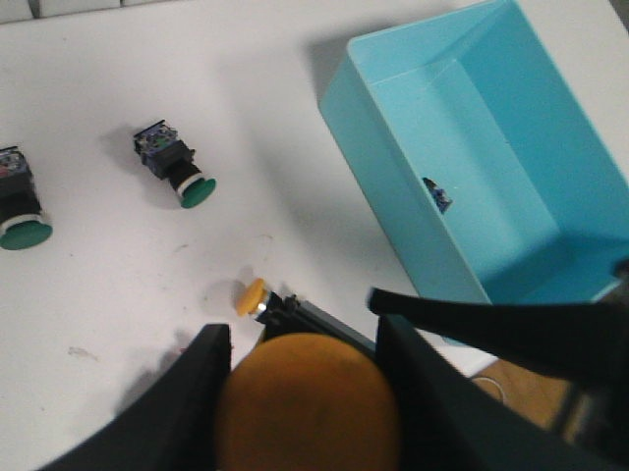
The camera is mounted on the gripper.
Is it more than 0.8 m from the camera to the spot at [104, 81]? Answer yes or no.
no

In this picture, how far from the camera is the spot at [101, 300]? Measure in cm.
40.3 cm

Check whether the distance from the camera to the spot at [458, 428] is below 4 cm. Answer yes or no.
no

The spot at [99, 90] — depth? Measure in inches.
17.8 in

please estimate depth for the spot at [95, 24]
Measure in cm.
46.8 cm

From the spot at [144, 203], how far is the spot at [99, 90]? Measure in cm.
11.6 cm

